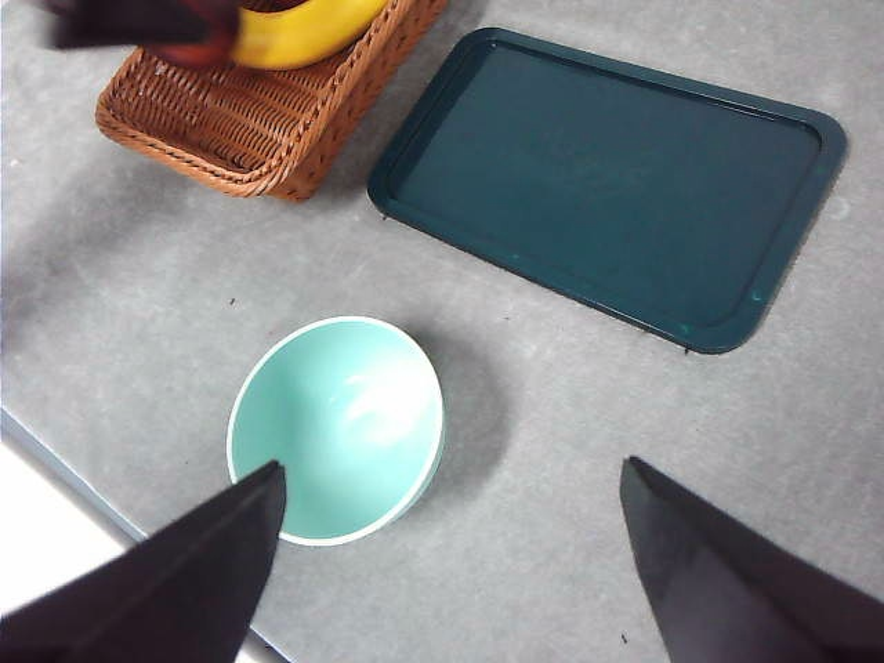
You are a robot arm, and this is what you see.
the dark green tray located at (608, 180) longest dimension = 11 in
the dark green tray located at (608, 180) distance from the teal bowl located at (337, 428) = 9 in
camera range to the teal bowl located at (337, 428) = 15 in
